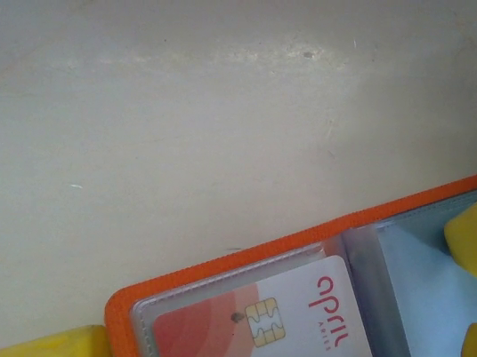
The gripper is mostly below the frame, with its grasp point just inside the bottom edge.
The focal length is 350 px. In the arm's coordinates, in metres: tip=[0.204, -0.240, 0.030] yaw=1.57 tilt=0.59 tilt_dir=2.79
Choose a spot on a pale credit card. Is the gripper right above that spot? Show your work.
Pale credit card: at (288, 356)
Where the gripper would land: (283, 338)
Error right in the image ≈ 0.001 m
Error up in the image ≈ -0.005 m
Image right, in the arm's axes = (cos(yaw), sin(yaw)) = (cos(1.57), sin(1.57)) = (0.001, 1.000)
Image up, in the arm's axes = (-sin(yaw), cos(yaw)) = (-1.000, 0.001)
Move = error right × image right + error up × image up = 0.001 × (0.001, 1.000) + (-0.005) × (-1.000, 0.001) = (0.005, 0.001) m
Goal = tip + move = (0.204, -0.240) + (0.005, 0.001) = (0.209, -0.239) m
Distance to move = √(0.005² + 0.001²) = 0.005 m
Lined up (within 0.02 m)? 0.005 < 0.02, so yes
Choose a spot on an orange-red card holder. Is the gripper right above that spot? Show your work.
Orange-red card holder: at (414, 293)
Where the gripper would land: (283, 338)
Error right in the image ≈ 0.042 m
Error up in the image ≈ 0.010 m
Image right, in the arm's axes = (cos(yaw), sin(yaw)) = (cos(1.57), sin(1.57)) = (0.001, 1.000)
Image up, in the arm's axes = (-sin(yaw), cos(yaw)) = (-1.000, 0.001)
Move = error right × image right + error up × image up = 0.042 × (0.001, 1.000) + 0.010 × (-1.000, 0.001) = (-0.010, 0.042) m
Goal = tip + move = (0.204, -0.240) + (-0.010, 0.042) = (0.194, -0.198) m
Distance to move = √((-0.010)² + 0.042²) = 0.043 m
Lined up (within 0.02 m)? 0.043 ≥ 0.02, so no
